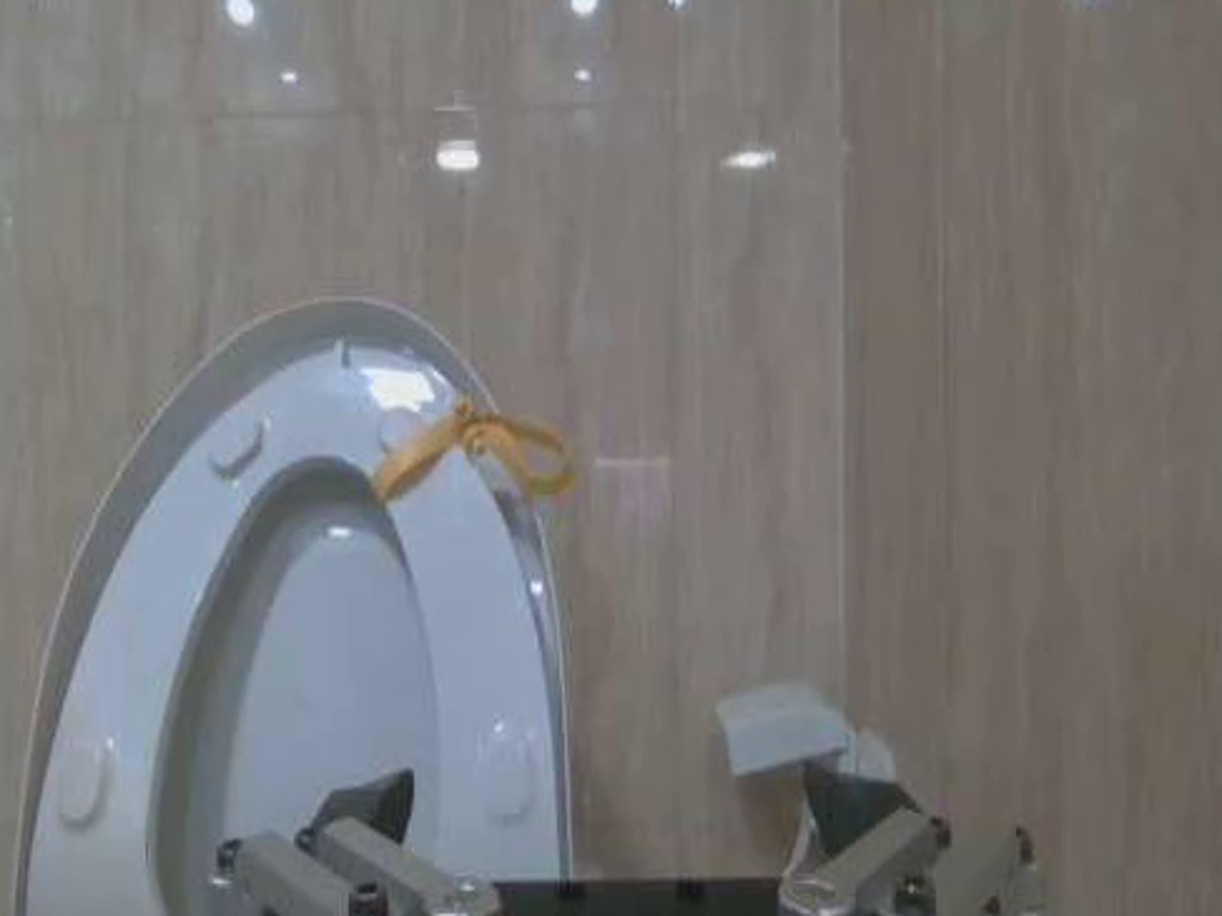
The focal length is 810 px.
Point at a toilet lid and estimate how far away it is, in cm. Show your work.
Position in the image: (277, 638)
Edges: (37, 708), (563, 701)
Span in the image = sqrt((563 - 37)^2 + (708 - 701)^2) = 526 px
Physical span: about 39.1 cm
Distance = focal length * physical span / span in the image = 810 * 39.1 / 526 = 60.2 cm
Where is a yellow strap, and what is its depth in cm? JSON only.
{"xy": [470, 430], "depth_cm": 61.8}
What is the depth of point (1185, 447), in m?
0.38
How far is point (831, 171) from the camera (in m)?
0.90
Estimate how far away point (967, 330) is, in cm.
60.3
